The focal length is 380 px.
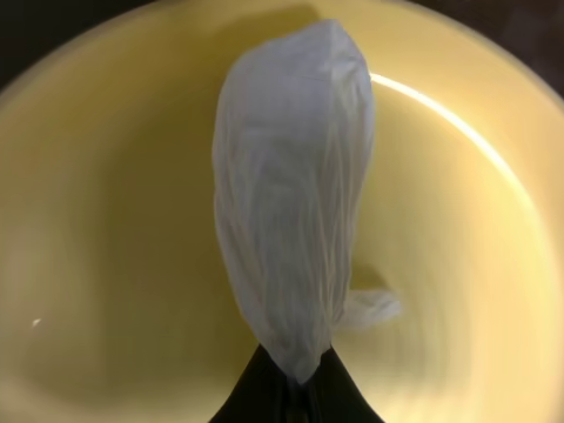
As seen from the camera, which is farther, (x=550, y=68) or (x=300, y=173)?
(x=550, y=68)

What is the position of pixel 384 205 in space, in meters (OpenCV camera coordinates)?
(0.030, -0.002, 0.111)

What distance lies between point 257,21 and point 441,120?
0.06 m

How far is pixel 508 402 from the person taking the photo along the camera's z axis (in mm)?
113

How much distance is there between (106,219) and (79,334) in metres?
0.03

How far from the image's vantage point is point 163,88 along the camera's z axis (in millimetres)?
99

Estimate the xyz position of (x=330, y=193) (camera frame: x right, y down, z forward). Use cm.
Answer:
(1.2, -0.5, 9.5)

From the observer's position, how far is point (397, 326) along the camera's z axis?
0.11m

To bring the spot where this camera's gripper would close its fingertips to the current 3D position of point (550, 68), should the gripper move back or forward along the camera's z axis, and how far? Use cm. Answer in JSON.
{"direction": "forward", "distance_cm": 2.3}

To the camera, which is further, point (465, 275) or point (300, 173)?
point (465, 275)

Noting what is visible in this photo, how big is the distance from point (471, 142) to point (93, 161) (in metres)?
0.10

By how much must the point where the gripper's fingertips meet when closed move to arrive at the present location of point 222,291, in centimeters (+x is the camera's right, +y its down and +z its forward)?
(-1.7, -1.1, 1.2)

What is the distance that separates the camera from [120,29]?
8.7 centimetres

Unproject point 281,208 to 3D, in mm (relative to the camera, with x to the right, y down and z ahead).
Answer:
(0, -1, 91)

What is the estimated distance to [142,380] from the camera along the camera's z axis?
0.347 feet

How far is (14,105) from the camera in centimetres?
8.7

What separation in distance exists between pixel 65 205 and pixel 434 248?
0.10 metres

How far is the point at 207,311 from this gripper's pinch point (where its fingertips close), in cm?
2.5

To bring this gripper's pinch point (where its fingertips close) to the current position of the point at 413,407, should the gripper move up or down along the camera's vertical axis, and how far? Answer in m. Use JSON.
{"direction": "down", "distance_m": 0.024}

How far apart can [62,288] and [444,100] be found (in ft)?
0.38

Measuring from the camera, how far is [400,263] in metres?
0.11

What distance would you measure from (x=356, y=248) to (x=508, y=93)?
2.27 inches

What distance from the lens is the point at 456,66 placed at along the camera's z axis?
99 mm

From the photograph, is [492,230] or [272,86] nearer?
[272,86]

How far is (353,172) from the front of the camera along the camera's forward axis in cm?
10.0
